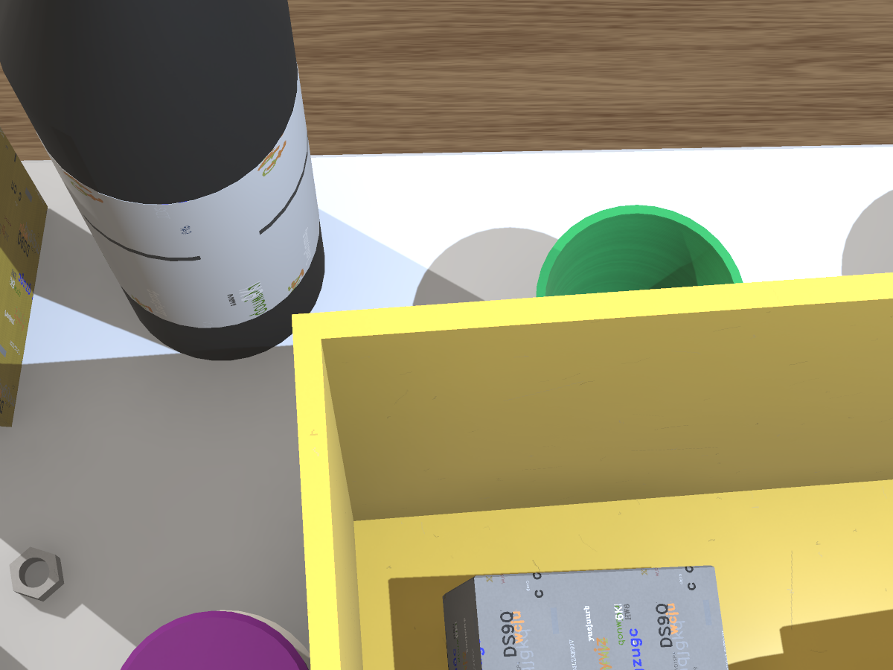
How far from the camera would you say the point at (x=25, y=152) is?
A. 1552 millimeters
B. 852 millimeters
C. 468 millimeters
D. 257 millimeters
A.
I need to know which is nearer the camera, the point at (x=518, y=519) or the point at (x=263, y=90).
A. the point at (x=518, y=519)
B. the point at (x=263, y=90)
B.
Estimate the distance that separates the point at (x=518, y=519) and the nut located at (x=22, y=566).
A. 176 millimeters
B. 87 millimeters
A.
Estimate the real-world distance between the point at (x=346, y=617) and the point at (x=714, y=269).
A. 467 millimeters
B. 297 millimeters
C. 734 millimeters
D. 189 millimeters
D.
